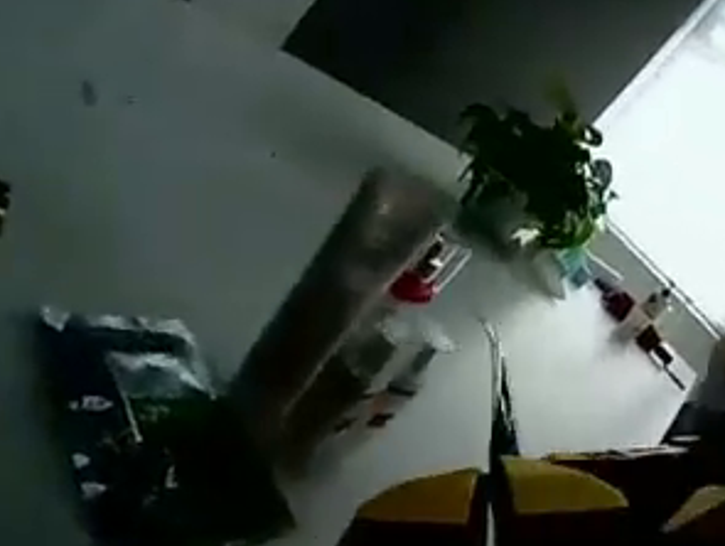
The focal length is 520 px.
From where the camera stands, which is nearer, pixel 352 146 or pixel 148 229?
pixel 148 229

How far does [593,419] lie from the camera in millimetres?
681

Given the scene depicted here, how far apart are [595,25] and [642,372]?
2.126 meters

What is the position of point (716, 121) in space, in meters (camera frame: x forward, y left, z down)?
(2.012, -1.698, -0.727)

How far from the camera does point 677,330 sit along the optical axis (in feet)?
6.704

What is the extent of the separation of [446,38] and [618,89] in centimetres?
113.4

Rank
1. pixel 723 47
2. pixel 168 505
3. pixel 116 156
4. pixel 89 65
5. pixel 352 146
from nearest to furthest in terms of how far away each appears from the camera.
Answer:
1. pixel 168 505
2. pixel 116 156
3. pixel 89 65
4. pixel 352 146
5. pixel 723 47

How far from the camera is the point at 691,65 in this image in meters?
2.097

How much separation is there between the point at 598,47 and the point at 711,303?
1472 millimetres

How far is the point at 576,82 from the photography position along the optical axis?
2431 millimetres

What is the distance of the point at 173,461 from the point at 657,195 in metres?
2.513

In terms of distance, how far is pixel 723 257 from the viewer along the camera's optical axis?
197.1 centimetres

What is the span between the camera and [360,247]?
0.270 meters

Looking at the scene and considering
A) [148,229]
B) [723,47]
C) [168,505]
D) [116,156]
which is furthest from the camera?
[723,47]

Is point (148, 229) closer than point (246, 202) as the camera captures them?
Yes

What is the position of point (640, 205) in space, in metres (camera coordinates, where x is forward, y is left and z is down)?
(2.250, -1.344, -0.319)

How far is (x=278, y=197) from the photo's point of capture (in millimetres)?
594

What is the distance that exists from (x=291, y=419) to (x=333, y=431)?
2.9 cm

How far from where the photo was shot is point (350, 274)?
0.277 meters

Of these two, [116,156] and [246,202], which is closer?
[116,156]

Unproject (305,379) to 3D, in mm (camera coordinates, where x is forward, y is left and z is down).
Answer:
(314, 36, 65)

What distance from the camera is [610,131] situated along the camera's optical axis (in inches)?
93.30

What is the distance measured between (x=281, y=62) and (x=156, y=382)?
0.942 metres
